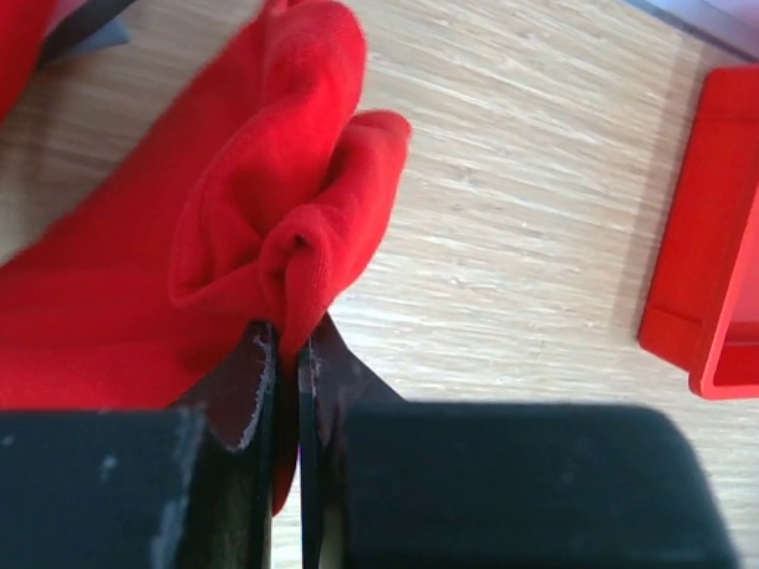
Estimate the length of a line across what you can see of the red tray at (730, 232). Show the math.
True size ~ 27.5 cm
Edges: (707, 77), (707, 398)
Size in the image = 398 - 77 = 321 px
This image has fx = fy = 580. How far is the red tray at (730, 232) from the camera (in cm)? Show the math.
Depth = focal length * true size / size in the image = 580 * 27.5 / 321 = 49.7 cm
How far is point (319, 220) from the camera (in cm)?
12.8
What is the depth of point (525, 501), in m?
0.031
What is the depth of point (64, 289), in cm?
29.4
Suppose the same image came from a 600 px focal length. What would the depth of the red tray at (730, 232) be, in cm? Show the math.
Depth = focal length * true size / size in the image = 600 * 27.5 / 321 = 51.4 cm
